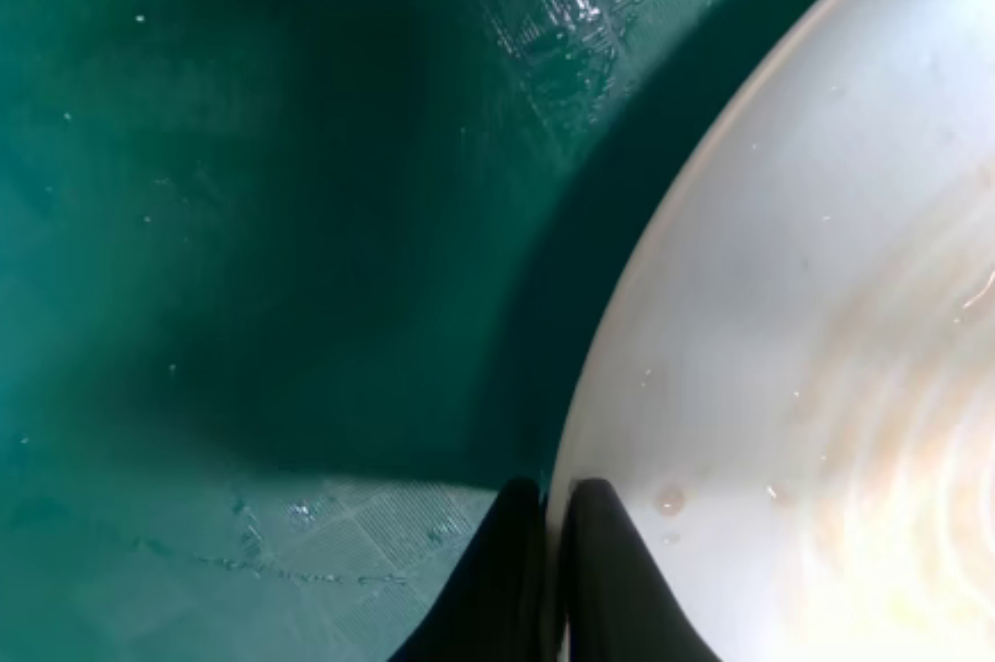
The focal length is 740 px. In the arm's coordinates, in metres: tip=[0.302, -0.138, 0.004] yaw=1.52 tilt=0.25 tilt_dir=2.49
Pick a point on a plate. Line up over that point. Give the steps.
Plate: at (966, 297)
Spot straight below the gripper: (541, 481)
Error right in the picture ≈ 0.059 m
Error up in the picture ≈ 0.026 m
Picture right, in the arm's axes = (cos(yaw), sin(yaw)) = (cos(1.52), sin(1.52)) = (0.051, 0.999)
Picture up, in the arm's axes = (-sin(yaw), cos(yaw)) = (-0.999, 0.051)
Move = error right × picture right + error up × picture up = 0.059 × (0.051, 0.999) + 0.026 × (-0.999, 0.051) = (-0.023, 0.060) m
Target = tip + move = (0.302, -0.138) + (-0.023, 0.060) = (0.279, -0.078) m
Length of the move = √((-0.023)² + 0.060²) = 0.064 m
Lined up before the move (within 0.02 m)? 0.064 ≥ 0.02, so no
